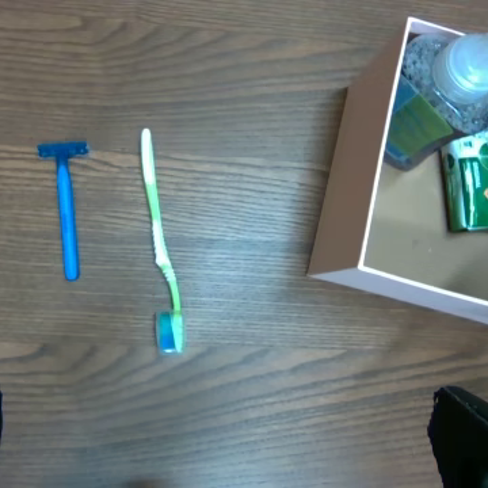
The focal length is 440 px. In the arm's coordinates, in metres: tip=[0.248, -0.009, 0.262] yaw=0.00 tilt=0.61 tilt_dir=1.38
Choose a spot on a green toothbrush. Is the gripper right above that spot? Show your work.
Green toothbrush: at (170, 319)
Where the gripper would land: (173, 332)
Offset right in the image: about -0.003 m
Offset up in the image: about 0.010 m
Image right, in the arm's axes = (cos(yaw), sin(yaw)) = (cos(0.00), sin(0.00)) = (1.000, 0.000)
Image up, in the arm's axes = (-sin(yaw), cos(yaw)) = (0.000, 1.000)
Move = offset right * image right + offset up * image up = -0.003 * (1.000, 0.000) + 0.010 * (0.000, 1.000) = (-0.003, 0.010) m
Goal = tip + move = (0.248, -0.009) + (-0.003, 0.010) = (0.245, 0.001) m
Distance to move = sqrt((-0.003)^2 + 0.010^2) = 0.010 m
Lined up (within 0.02 m)? 0.010 < 0.02, so yes
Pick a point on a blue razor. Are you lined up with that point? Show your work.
Blue razor: at (61, 151)
Where the gripper would land: (173, 332)
Offset right in the image: about -0.096 m
Offset up in the image: about 0.147 m
Image right, in the arm's axes = (cos(yaw), sin(yaw)) = (cos(0.00), sin(0.00)) = (1.000, 0.000)
Image up, in the arm's axes = (-sin(yaw), cos(yaw)) = (0.000, 1.000)
Move = offset right * image right + offset up * image up = -0.096 * (1.000, 0.000) + 0.147 * (0.000, 1.000) = (-0.096, 0.147) m
Goal = tip + move = (0.248, -0.009) + (-0.096, 0.147) = (0.152, 0.138) m
Distance to move = sqrt((-0.096)^2 + 0.147^2) = 0.176 m
Lined up (within 0.02 m)? 0.176 >= 0.02, so no
